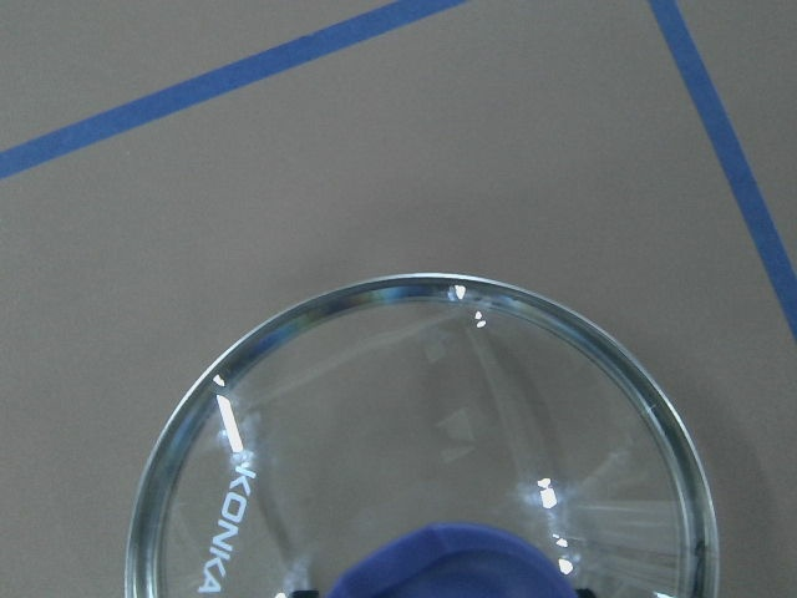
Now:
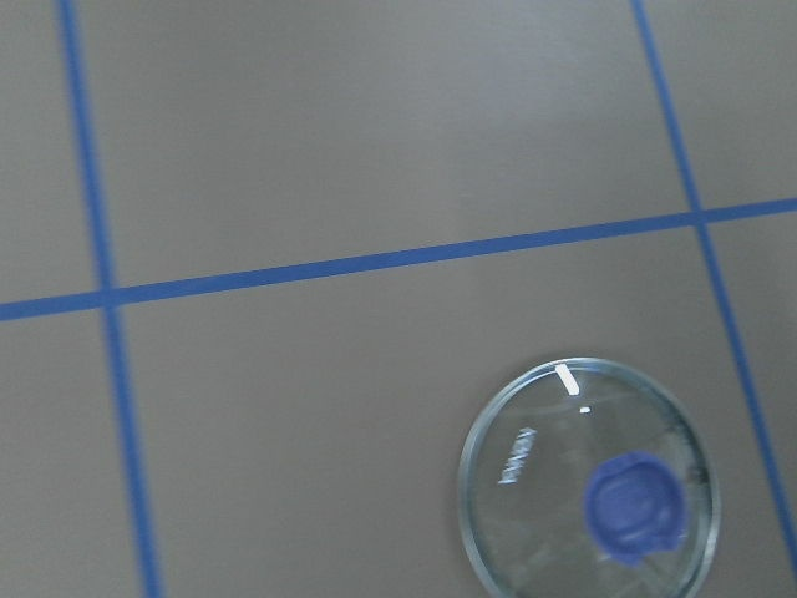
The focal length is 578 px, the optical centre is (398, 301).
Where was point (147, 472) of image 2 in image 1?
out of view
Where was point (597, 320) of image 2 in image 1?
[418, 175]
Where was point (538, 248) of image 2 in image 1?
[291, 71]
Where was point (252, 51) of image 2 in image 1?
out of view
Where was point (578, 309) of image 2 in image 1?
[380, 163]
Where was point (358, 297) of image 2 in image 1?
out of view
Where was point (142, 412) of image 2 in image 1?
out of view
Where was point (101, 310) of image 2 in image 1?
out of view
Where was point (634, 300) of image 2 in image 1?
[484, 123]
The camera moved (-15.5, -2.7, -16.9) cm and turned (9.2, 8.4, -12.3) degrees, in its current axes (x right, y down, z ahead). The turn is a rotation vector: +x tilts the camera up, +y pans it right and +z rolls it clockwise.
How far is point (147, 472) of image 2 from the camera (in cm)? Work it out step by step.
Same point in image 1: out of view, so can't triangulate
Estimated depth ~ 33.1 cm
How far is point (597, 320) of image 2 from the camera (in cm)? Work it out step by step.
Same point in image 1: (418, 175)
Lens distortion: small
Corrected for the turn = (418, 175) rotated by (-9.2, -8.4, 12.3) degrees = (350, 267)
Disparity in x = 350 - 597 = -247 px
Pixels from centre = 350 - 398 = -48 px
Depth = (focal length * move right - pixels from centre * move ahead) / disparity = (578 * (-15.5) - (-48) * (-16.9)) / (-247) = (-8959 - 811.2) / (-247) = -9770.2 / (-247) = 39.6 cm
